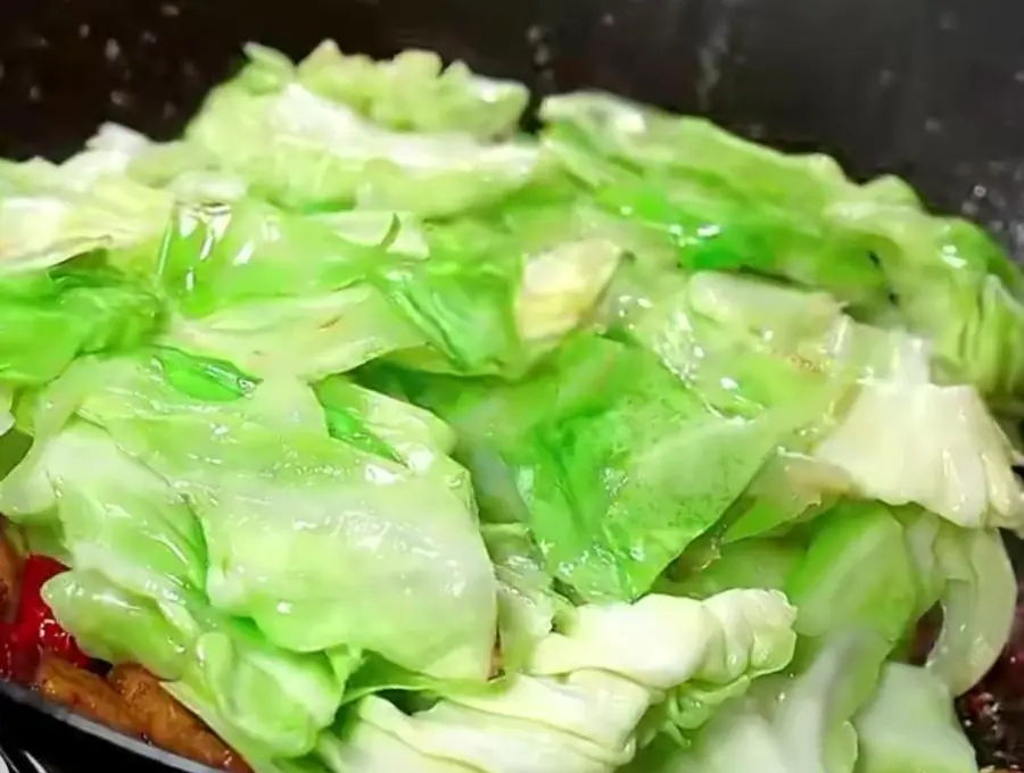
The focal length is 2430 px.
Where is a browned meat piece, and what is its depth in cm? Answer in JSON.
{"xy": [84, 693], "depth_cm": 56.0}
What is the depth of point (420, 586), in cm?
53.9
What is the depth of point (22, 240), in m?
0.63
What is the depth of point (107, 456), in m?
0.57
